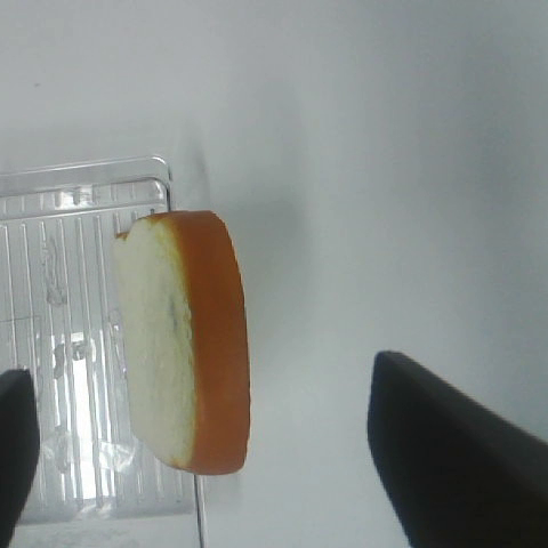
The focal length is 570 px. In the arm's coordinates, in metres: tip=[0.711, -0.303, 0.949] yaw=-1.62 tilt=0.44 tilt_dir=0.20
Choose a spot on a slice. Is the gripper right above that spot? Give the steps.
Slice: at (180, 288)
Spot straight below the gripper: (211, 363)
Offset right in the image ≈ -0.011 m
Offset up in the image ≈ 0.024 m
Image right, in the arm's axes = (cos(yaw), sin(yaw)) = (cos(-1.62), sin(-1.62)) = (-0.049, -0.999)
Image up, in the arm's axes = (-sin(yaw), cos(yaw)) = (0.999, -0.049)
Move = offset right × image right + offset up × image up = -0.011 × (-0.049, -0.999) + 0.024 × (0.999, -0.049) = (0.025, 0.010) m
Target = tip + move = (0.711, -0.303) + (0.025, 0.010) = (0.736, -0.293) m
Distance to move = √(0.025² + 0.010²) = 0.027 m
Lined up (within 0.02 m)? 0.027 ≥ 0.02, so no
